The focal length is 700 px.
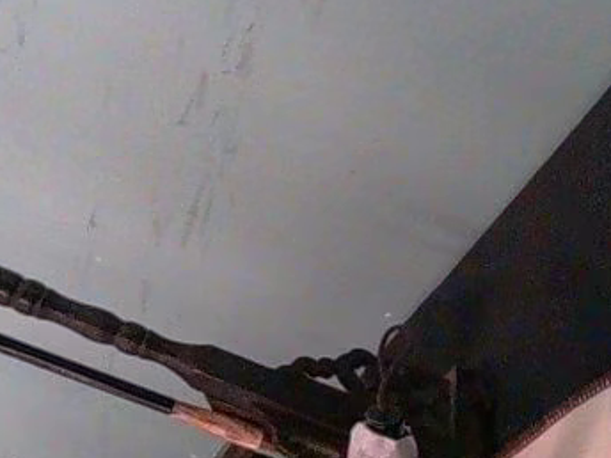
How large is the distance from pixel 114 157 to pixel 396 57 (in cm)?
18.0

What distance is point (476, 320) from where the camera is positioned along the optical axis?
372 millimetres

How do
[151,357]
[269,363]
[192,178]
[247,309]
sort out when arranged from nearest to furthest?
[151,357] → [192,178] → [247,309] → [269,363]

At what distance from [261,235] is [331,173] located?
2.77 inches

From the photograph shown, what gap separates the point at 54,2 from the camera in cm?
35.9

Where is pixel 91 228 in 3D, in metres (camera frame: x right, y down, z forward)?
(-0.142, 0.000, 0.469)

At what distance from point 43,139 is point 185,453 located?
1.204ft

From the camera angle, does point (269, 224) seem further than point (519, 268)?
Yes

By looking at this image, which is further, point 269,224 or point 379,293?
point 379,293

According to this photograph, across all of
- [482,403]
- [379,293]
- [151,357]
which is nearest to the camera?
[151,357]

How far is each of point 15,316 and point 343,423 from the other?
36.9 cm

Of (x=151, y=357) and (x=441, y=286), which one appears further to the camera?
(x=441, y=286)

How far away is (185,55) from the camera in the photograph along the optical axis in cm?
36.9

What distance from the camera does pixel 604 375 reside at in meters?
0.247

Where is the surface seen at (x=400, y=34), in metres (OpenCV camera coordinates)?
(0.046, -0.094, 0.343)

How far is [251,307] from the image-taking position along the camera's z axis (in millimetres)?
503

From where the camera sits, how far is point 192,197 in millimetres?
437

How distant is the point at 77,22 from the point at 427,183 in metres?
0.206

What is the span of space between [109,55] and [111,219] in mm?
122

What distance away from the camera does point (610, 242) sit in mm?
283

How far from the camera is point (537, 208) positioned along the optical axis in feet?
1.175

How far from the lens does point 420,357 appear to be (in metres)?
0.429

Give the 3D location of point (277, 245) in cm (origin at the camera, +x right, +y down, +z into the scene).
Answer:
(-1.8, 1.1, 45.4)
